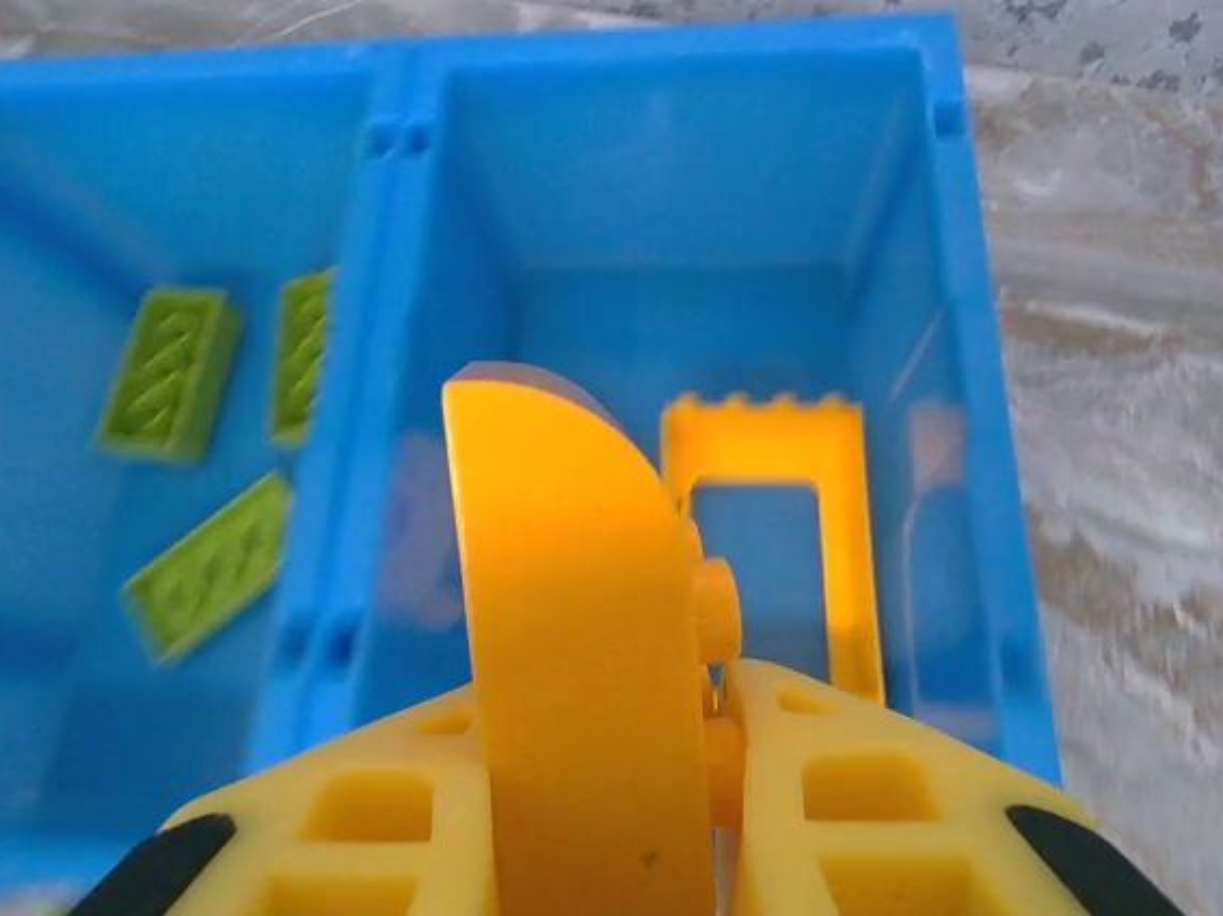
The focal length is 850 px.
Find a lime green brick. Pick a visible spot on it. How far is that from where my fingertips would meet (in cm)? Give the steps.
Where the fingertips would meet: at (615, 717), depth ≈ 9.3 cm
Lime green brick: at (178, 359), depth ≈ 32.0 cm
Ahead = object depth - fingertip depth = 32.0 - 9.3 = 22.7 cm
Right of the fingertips ≈ -16.4 cm
Down from the fingertips ≈ -5.0 cm
Total distance = sqrt(ahead^2 + right^2 + down^2) = sqrt(22.7^2 + (-16.4)^2 + (-5.0)^2) = 28.4 cm
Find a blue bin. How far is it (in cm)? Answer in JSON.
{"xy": [653, 214], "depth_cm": 29.8}
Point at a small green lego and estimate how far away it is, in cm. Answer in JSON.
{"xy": [186, 593], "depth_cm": 29.4}
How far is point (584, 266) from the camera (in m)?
0.33
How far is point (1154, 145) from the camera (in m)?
0.34
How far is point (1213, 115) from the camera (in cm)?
33.8
